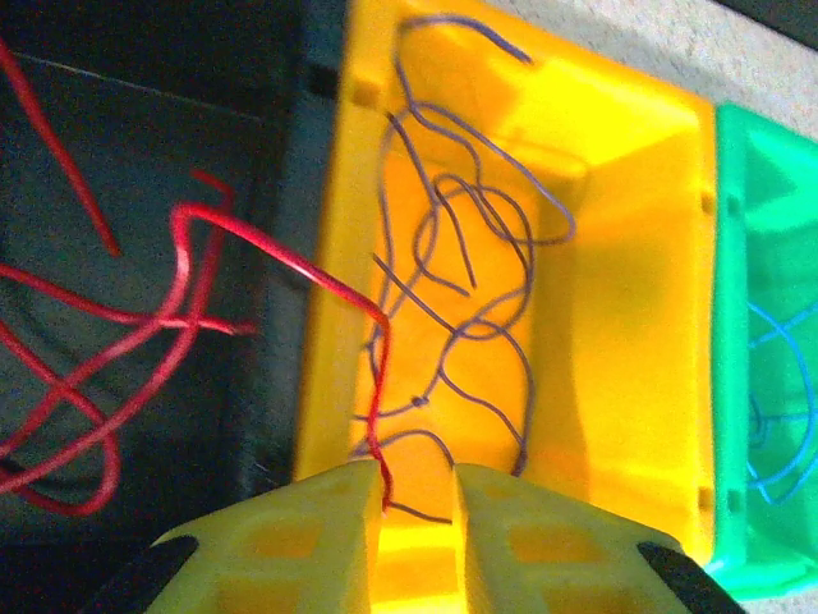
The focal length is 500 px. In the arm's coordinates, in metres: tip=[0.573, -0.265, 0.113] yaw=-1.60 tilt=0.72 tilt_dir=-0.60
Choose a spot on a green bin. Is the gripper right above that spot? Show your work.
Green bin: at (767, 168)
Going straight down, the gripper lands at: (308, 431)
Offset right in the image ≈ 0.142 m
Offset up in the image ≈ 0.092 m
Image right, in the arm's axes = (cos(yaw), sin(yaw)) = (cos(-1.60), sin(-1.60)) = (-0.029, -1.000)
Image up, in the arm's axes = (-sin(yaw), cos(yaw)) = (1.000, -0.029)
Move = offset right · image right + offset up · image up = 0.142 · (-0.029, -1.000) + 0.092 · (1.000, -0.029) = (0.088, -0.145) m
Target = tip + move = (0.573, -0.265) + (0.088, -0.145) = (0.661, -0.410) m
Length of the move = √(0.088² + (-0.145)²) = 0.170 m
Lined up (within 0.02 m)? 0.170 ≥ 0.02, so no
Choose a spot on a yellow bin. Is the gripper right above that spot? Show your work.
Yellow bin: at (639, 321)
Going straight down, the gripper lands at: (308, 431)
Offset right in the image ≈ 0.093 m
Offset up in the image ≈ 0.037 m
Image right, in the arm's axes = (cos(yaw), sin(yaw)) = (cos(-1.60), sin(-1.60)) = (-0.029, -1.000)
Image up, in the arm's axes = (-sin(yaw), cos(yaw)) = (1.000, -0.029)
Move = offset right · image right + offset up · image up = 0.093 · (-0.029, -1.000) + 0.037 · (1.000, -0.029) = (0.034, -0.094) m
Target = tip + move = (0.573, -0.265) + (0.034, -0.094) = (0.607, -0.359) m
Length of the move = √(0.034² + (-0.094)²) = 0.100 m
Lined up (within 0.02 m)? 0.100 ≥ 0.02, so no
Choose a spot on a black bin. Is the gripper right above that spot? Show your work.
Black bin: at (257, 77)
Going straight down, the gripper lands at: (308, 431)
Offset right in the image ≈ -0.026 m
Offset up in the image ≈ 0.108 m
Image right, in the arm's axes = (cos(yaw), sin(yaw)) = (cos(-1.60), sin(-1.60)) = (-0.029, -1.000)
Image up, in the arm's axes = (-sin(yaw), cos(yaw)) = (1.000, -0.029)
Move = offset right · image right + offset up · image up = -0.026 · (-0.029, -1.000) + 0.108 · (1.000, -0.029) = (0.109, 0.023) m
Target = tip + move = (0.573, -0.265) + (0.109, 0.023) = (0.682, -0.242) m
Length of the move = √(0.109² + 0.023²) = 0.111 m
Lined up (within 0.02 m)? 0.111 ≥ 0.02, so no
